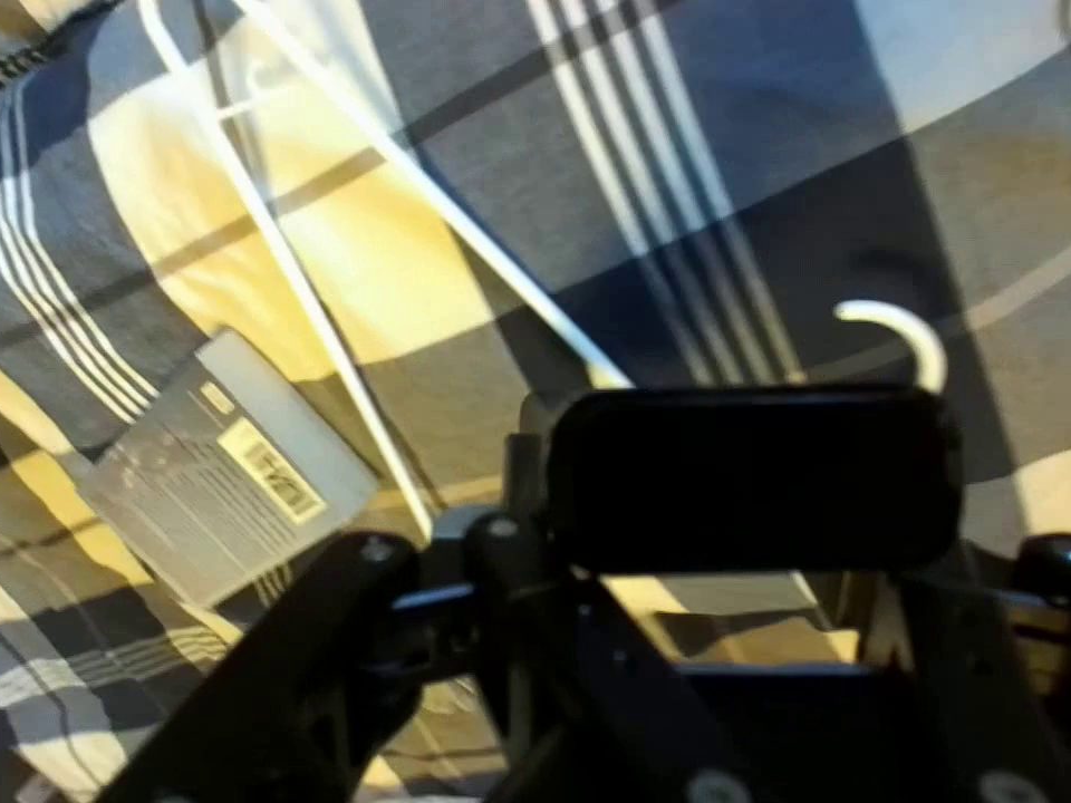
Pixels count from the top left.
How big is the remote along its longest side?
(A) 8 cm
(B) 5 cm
(B) 5 cm
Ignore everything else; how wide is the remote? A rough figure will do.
2 cm.
